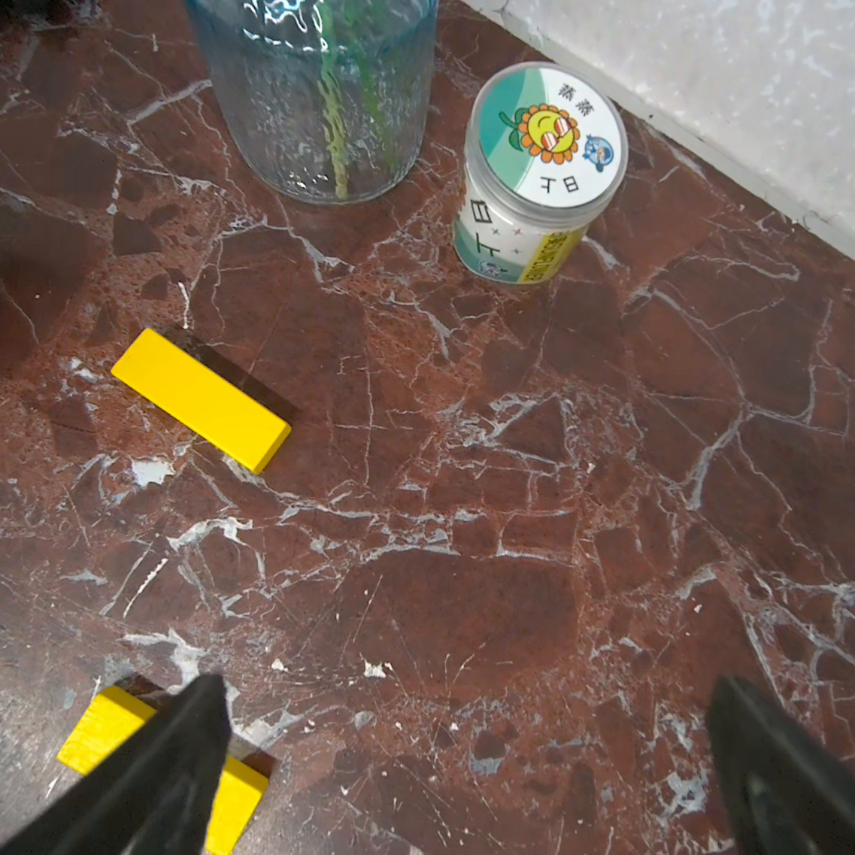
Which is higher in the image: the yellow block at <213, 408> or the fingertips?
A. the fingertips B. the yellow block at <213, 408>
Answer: B
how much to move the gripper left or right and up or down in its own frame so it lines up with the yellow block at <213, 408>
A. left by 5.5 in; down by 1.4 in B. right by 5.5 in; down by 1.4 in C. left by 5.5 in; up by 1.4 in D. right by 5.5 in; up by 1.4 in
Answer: A
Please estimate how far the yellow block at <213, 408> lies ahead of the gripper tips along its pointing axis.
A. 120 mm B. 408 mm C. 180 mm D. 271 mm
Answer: C
